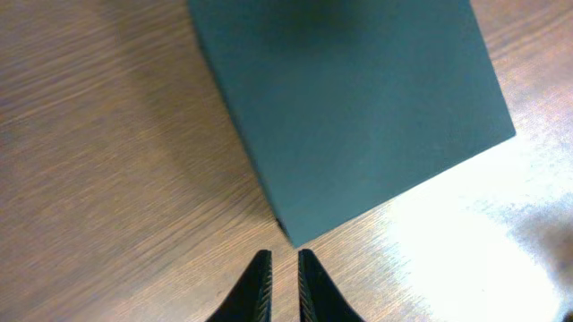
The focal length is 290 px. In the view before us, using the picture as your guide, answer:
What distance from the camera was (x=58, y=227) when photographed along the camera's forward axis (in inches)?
9.79

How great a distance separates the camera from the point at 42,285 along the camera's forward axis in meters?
0.247

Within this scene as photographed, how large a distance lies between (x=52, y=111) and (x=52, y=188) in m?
0.066

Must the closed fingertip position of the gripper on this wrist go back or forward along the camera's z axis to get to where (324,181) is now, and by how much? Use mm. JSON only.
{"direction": "forward", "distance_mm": 109}

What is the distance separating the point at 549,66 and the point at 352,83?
0.300 m

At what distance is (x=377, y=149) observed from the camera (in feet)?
0.691

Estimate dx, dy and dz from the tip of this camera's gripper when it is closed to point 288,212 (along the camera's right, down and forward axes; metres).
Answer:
(0.002, 0.001, 0.105)

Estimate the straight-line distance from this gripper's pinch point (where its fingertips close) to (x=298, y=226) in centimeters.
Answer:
10.7

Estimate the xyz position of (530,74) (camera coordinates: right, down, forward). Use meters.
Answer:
(0.283, -0.101, 0.335)

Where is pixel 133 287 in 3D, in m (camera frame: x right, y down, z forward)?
(-0.138, 0.114, 0.260)

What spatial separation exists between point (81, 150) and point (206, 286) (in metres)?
0.165

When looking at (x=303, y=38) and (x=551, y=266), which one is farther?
(x=551, y=266)

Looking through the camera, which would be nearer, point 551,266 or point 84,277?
point 84,277

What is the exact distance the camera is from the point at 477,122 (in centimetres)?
22.6

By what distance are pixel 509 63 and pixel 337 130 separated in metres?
0.269

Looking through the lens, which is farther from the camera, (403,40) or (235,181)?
(235,181)

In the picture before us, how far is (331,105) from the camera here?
8.03 inches

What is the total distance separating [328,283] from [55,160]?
27.7 centimetres

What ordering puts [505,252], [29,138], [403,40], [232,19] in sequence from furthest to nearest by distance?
[505,252]
[29,138]
[403,40]
[232,19]

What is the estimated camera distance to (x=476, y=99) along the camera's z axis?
225 millimetres

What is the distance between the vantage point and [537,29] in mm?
336

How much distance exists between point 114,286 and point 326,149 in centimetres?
22.4

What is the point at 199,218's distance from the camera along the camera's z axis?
10.63 inches

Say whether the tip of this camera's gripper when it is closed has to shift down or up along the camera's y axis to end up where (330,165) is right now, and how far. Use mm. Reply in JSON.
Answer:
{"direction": "up", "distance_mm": 31}

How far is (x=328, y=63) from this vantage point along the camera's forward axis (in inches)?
7.99

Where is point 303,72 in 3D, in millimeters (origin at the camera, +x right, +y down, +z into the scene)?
(12, -61, 200)

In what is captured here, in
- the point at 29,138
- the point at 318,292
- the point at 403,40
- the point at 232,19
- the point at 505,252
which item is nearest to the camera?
the point at 318,292
